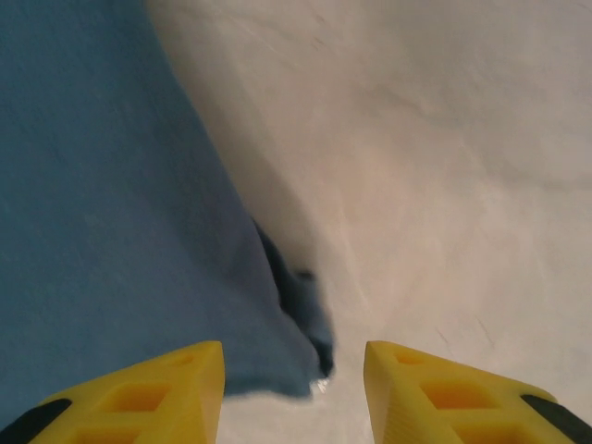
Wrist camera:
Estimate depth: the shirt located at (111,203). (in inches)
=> 5.2 in.
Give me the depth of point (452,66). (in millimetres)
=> About 121 mm.
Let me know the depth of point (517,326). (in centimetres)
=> Point (517,326) sits about 16.2 cm away.
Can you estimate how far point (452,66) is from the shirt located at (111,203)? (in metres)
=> Around 0.129 m, point to point.
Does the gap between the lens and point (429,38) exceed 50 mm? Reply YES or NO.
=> YES
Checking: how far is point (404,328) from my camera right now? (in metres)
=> Its depth is about 0.161 m.
